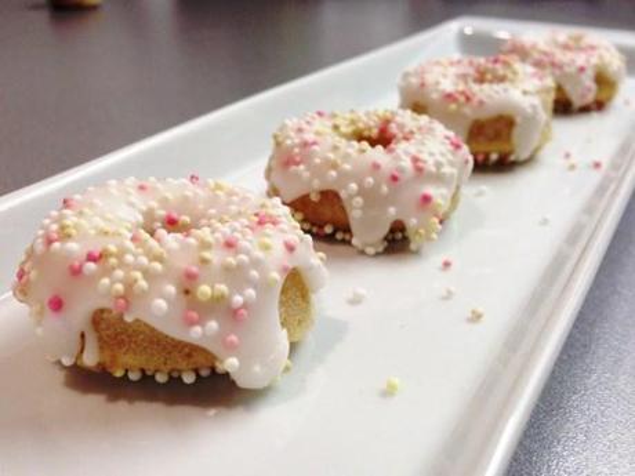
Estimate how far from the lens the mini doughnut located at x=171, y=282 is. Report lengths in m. Depth: 0.20 m.
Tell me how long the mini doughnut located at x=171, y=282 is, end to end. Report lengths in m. 0.05 m or so.
